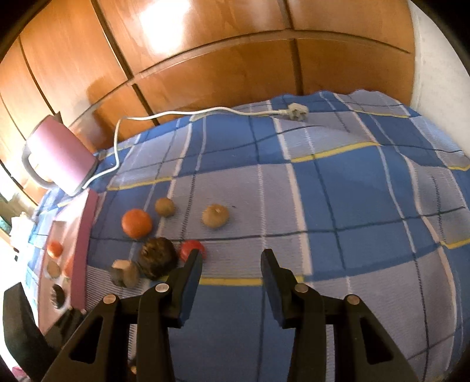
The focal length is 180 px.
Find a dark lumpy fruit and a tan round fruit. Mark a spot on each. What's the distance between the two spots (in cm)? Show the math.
Dark lumpy fruit: pixel (158, 257), depth ~ 17.1 cm
Tan round fruit: pixel (216, 216), depth ~ 18.9 cm
Difference in the image plane ~ 7.2 cm
Depth difference = 18.9 - 17.1 = 1.8 cm
Distance = sqrt(difference in the image plane**2 + depth difference**2) = sqrt(7.2**2 + 1.8**2) = 7.4 cm
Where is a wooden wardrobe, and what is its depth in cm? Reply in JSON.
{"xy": [219, 58], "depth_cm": 29.9}
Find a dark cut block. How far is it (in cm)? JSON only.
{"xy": [124, 273], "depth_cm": 16.2}
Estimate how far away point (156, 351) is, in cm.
4.0
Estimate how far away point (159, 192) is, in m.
0.27
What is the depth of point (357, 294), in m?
0.12
